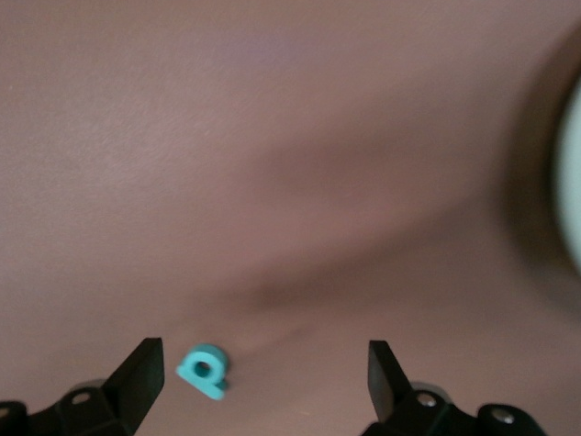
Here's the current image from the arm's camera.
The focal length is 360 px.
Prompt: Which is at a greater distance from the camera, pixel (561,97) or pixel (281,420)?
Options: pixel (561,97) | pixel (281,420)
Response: pixel (281,420)

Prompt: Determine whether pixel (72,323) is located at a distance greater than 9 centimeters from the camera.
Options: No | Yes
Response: Yes

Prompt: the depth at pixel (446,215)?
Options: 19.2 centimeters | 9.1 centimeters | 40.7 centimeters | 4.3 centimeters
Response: 19.2 centimeters

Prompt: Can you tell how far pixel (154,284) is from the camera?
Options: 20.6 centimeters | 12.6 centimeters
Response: 20.6 centimeters

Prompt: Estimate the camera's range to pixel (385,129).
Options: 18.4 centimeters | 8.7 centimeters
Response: 18.4 centimeters

